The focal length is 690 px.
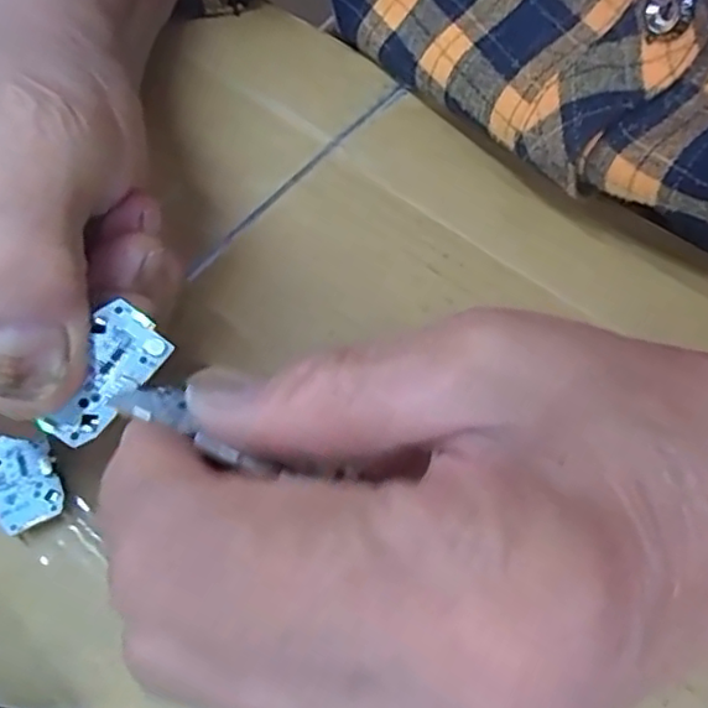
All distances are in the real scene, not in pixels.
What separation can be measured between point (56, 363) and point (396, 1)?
19.1cm

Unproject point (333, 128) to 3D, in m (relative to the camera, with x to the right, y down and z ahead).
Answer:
(-0.006, -0.083, 0.257)

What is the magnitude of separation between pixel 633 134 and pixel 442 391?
0.12 meters

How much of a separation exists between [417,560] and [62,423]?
93 mm

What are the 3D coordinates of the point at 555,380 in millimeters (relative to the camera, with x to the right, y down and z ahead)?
(32, 4, 106)

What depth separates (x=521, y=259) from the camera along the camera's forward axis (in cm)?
22.3

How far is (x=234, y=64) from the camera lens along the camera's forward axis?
28.2 centimetres

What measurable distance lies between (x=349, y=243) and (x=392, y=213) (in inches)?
0.75

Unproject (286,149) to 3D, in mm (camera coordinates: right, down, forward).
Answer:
(-23, -74, 256)

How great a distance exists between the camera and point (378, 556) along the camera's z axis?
0.08 meters

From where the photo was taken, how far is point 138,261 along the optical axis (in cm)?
17.1

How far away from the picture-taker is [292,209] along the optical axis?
23.9 cm

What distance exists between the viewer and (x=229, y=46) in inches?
11.25

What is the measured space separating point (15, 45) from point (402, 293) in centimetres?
11.9

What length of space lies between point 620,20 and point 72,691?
233mm

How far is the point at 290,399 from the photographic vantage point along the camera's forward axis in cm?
12.7

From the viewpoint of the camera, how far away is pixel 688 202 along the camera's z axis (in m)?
0.18

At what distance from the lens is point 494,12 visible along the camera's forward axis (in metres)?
0.23
